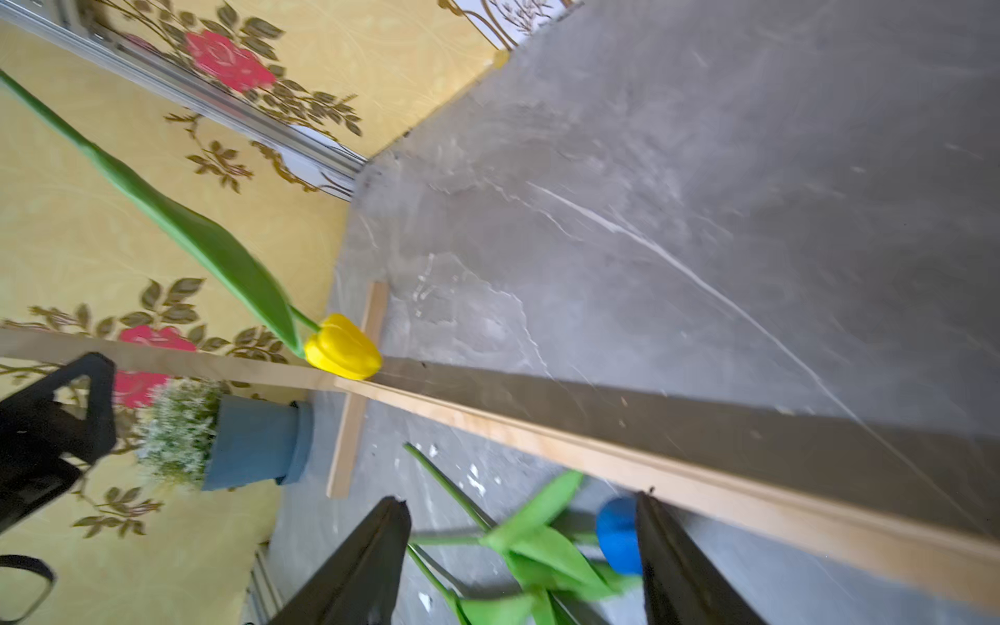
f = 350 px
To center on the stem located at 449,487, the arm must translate left.
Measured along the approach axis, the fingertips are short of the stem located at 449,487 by 161 millimeters.
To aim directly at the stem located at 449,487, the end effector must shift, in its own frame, down.
